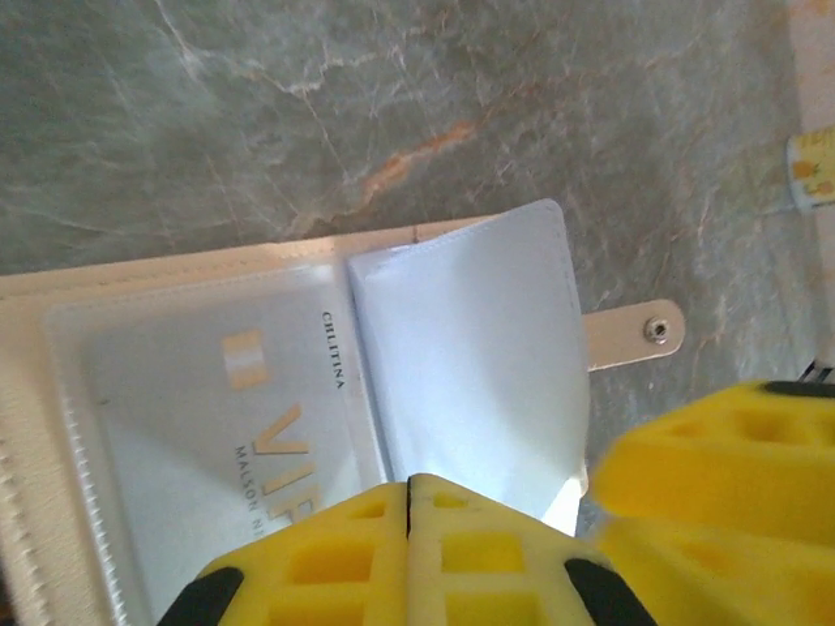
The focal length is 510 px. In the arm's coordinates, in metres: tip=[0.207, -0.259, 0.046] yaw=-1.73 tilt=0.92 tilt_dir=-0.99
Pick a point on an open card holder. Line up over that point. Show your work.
Open card holder: at (39, 393)
Where the gripper would land: (325, 480)
Gap right in the picture ≈ -0.054 m
Gap up in the picture ≈ 0.021 m
Picture right, in the arm's axes = (cos(yaw), sin(yaw)) = (cos(-1.73), sin(-1.73)) = (-0.159, -0.987)
Picture up, in the arm's axes = (-sin(yaw), cos(yaw)) = (0.987, -0.159)
Move = gap right · picture right + gap up · picture up = -0.054 · (-0.159, -0.987) + 0.021 · (0.987, -0.159) = (0.029, 0.050) m
Target = tip + move = (0.207, -0.259) + (0.029, 0.050) = (0.236, -0.209) m
Length of the move = √(0.029² + 0.050²) = 0.058 m
Lined up before the move (within 0.02 m)? 0.058 ≥ 0.02, so no
